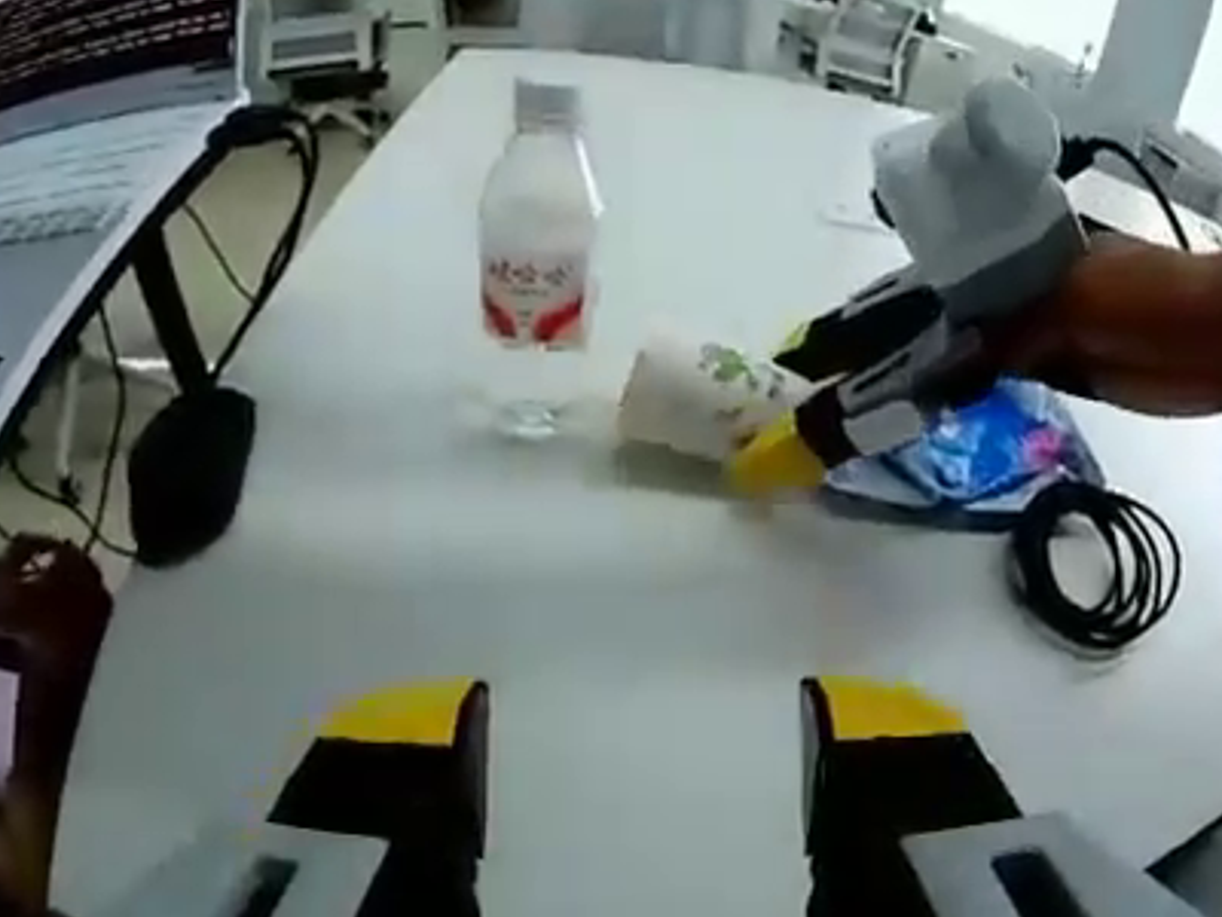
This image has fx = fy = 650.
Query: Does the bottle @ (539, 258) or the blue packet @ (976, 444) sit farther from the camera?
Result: My answer is the blue packet.
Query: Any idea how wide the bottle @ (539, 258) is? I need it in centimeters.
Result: That'd be about 4.5 centimeters.
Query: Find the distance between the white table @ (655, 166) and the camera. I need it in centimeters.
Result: 61.9 centimeters.
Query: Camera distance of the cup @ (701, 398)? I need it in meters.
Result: Maybe 0.287 meters.
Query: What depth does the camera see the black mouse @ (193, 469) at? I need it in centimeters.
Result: 25.1 centimeters.
